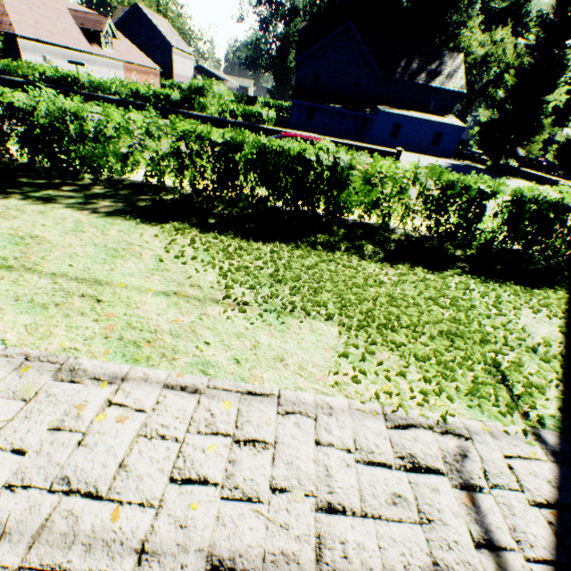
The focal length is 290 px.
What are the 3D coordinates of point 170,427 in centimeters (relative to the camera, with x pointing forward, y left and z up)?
(252, 101, -125)

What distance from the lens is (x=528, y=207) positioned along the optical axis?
662 centimetres

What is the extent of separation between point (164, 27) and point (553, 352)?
2650 inches

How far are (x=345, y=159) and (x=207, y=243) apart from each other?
11.9 feet

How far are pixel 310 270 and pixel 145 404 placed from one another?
3509mm

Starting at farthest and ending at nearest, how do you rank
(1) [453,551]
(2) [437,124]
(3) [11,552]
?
(2) [437,124]
(1) [453,551]
(3) [11,552]

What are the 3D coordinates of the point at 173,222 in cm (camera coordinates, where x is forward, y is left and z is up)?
(615, 241, 135)

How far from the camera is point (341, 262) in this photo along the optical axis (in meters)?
5.73

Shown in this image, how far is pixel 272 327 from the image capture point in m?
3.84

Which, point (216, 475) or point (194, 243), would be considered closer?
point (216, 475)

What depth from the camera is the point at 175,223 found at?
595 centimetres

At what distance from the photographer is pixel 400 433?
2.83m

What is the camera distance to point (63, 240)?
4828mm

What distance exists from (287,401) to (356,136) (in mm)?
42141

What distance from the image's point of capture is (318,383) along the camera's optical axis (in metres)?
3.19

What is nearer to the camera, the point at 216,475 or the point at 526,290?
the point at 216,475

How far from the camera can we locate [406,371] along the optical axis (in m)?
3.54

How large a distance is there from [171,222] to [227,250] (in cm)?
161

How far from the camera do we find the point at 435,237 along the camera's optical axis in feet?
23.7

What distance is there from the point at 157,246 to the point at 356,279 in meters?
3.65

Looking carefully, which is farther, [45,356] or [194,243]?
[194,243]

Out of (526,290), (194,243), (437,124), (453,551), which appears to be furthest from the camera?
(437,124)

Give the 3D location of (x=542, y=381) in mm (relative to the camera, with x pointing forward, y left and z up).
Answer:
(3824, -3448, -1285)
